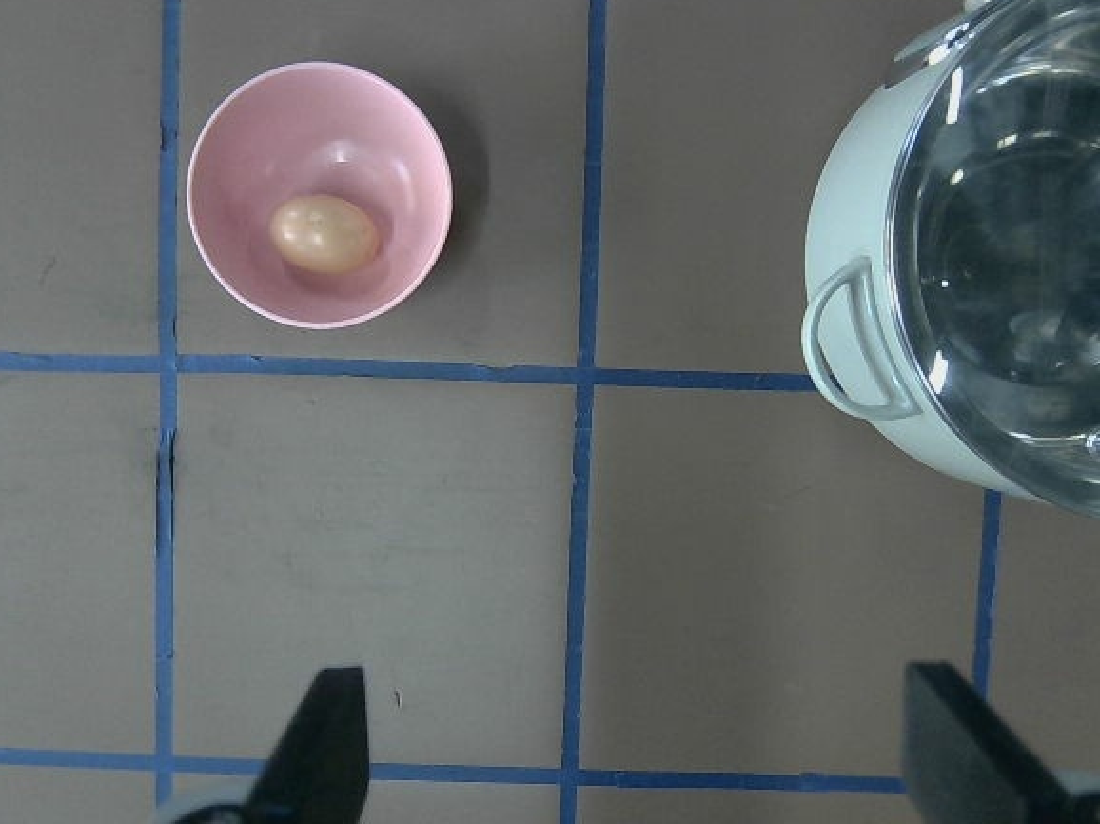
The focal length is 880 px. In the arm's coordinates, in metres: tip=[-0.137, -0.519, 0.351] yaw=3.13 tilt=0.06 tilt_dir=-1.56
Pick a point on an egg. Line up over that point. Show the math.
Egg: at (324, 235)
Going straight down, the gripper lands at: (584, 442)
Offset right in the image ≈ -0.140 m
Offset up in the image ≈ 0.118 m
Image right, in the arm's axes = (cos(yaw), sin(yaw)) = (cos(3.13), sin(3.13)) = (-1.000, 0.012)
Image up, in the arm's axes = (-sin(yaw), cos(yaw)) = (-0.012, -1.000)
Move = offset right × image right + offset up × image up = -0.140 × (-1.000, 0.012) + 0.118 × (-0.012, -1.000) = (0.139, -0.120) m
Goal = tip + move = (-0.137, -0.519) + (0.139, -0.120) = (0.002, -0.639) m
Length of the move = √(0.139² + (-0.120)²) = 0.184 m
Lined up already (within 0.02 m)? 0.184 ≥ 0.02, so no
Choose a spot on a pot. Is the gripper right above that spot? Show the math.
Pot: at (984, 238)
Going straight down, the gripper lands at: (584, 442)
Offset right in the image ≈ 0.209 m
Offset up in the image ≈ 0.110 m
Image right, in the arm's axes = (cos(yaw), sin(yaw)) = (cos(3.13), sin(3.13)) = (-1.000, 0.012)
Image up, in the arm's axes = (-sin(yaw), cos(yaw)) = (-0.012, -1.000)
Move = offset right × image right + offset up × image up = 0.209 × (-1.000, 0.012) + 0.110 × (-0.012, -1.000) = (-0.210, -0.107) m
Goal = tip + move = (-0.137, -0.519) + (-0.210, -0.107) = (-0.347, -0.626) m
Length of the move = √((-0.210)² + (-0.107)²) = 0.236 m
Lined up (within 0.02 m)? 0.236 ≥ 0.02, so no
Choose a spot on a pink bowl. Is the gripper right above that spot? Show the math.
Pink bowl: at (309, 128)
Going straight down, the gripper lands at: (584, 442)
Offset right in the image ≈ -0.148 m
Offset up in the image ≈ 0.177 m
Image right, in the arm's axes = (cos(yaw), sin(yaw)) = (cos(3.13), sin(3.13)) = (-1.000, 0.012)
Image up, in the arm's axes = (-sin(yaw), cos(yaw)) = (-0.012, -1.000)
Move = offset right × image right + offset up × image up = -0.148 × (-1.000, 0.012) + 0.177 × (-0.012, -1.000) = (0.146, -0.179) m
Goal = tip + move = (-0.137, -0.519) + (0.146, -0.179) = (0.009, -0.698) m
Length of the move = √(0.146² + (-0.179)²) = 0.231 m
Lined up (within 0.02 m)? 0.231 ≥ 0.02, so no
